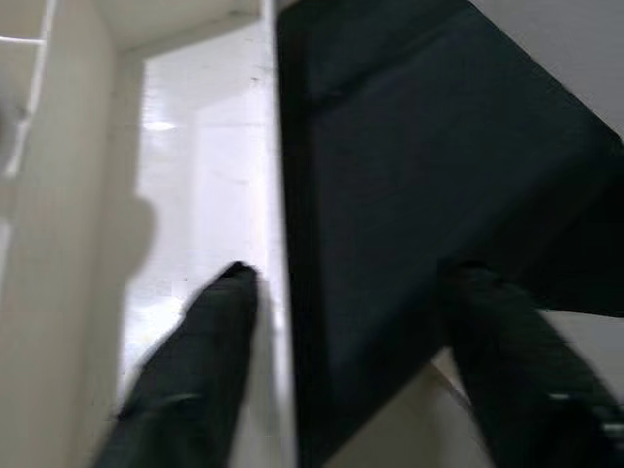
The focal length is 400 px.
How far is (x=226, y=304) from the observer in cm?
8.0

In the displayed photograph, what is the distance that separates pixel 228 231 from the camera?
5.49 inches

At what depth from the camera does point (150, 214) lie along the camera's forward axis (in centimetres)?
14.6

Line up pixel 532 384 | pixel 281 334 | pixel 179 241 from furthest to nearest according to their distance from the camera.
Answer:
pixel 179 241 > pixel 281 334 > pixel 532 384

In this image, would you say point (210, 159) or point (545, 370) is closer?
point (545, 370)

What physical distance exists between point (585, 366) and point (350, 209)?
0.101 meters

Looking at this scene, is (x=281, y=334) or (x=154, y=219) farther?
(x=154, y=219)

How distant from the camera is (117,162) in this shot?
0.157 metres

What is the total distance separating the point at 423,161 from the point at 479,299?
9.3 cm

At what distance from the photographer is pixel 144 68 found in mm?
176

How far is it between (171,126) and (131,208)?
1.55 inches

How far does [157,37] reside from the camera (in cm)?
18.3

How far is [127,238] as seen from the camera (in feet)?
0.467

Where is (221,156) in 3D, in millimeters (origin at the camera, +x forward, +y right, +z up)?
(154, -36, 29)

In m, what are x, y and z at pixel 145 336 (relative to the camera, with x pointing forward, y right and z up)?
(0.127, -0.055, -0.034)

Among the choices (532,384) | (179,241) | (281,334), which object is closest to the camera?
(532,384)

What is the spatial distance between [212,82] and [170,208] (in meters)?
0.063

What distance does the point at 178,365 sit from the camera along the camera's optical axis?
6.4cm

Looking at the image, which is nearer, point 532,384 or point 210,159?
point 532,384

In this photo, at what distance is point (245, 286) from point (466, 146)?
0.384 feet

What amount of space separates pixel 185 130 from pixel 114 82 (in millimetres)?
44

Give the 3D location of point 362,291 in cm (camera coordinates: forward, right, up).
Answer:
(13.8, 1.7, -2.1)

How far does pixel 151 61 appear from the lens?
0.582 feet
